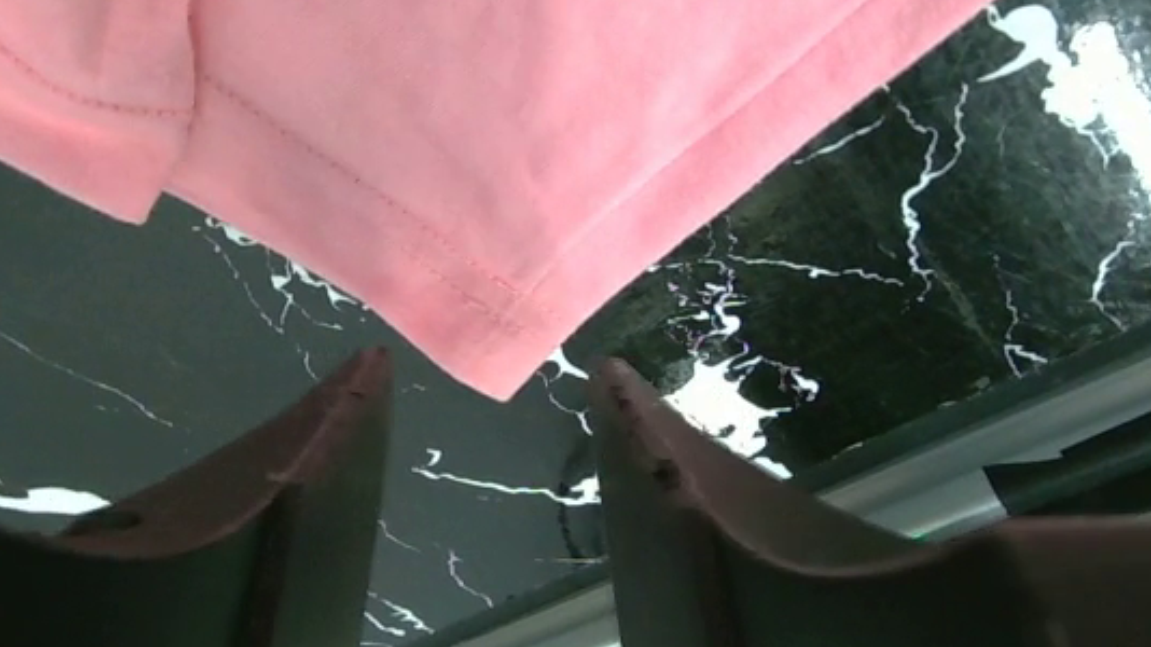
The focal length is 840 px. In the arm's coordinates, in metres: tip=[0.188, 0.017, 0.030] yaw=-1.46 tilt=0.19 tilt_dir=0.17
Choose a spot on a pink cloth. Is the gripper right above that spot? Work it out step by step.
Pink cloth: pixel (462, 14)
Spot straight below the gripper: (492, 311)
Gap right in the picture ≈ -0.005 m
Gap up in the picture ≈ 0.057 m
Picture right, in the arm's axes = (cos(yaw), sin(yaw)) = (cos(-1.46), sin(-1.46)) = (0.111, -0.994)
Picture up, in the arm's axes = (-sin(yaw), cos(yaw)) = (0.994, 0.111)
Move = gap right * picture right + gap up * picture up = -0.005 * (0.111, -0.994) + 0.057 * (0.994, 0.111) = (0.056, 0.011) m
New position = tip + move = (0.188, 0.017) + (0.056, 0.011) = (0.244, 0.028) m
Distance to move = sqrt(0.056^2 + 0.011^2) = 0.057 m
Lined up (within 0.02 m)? 0.057 >= 0.02, so no
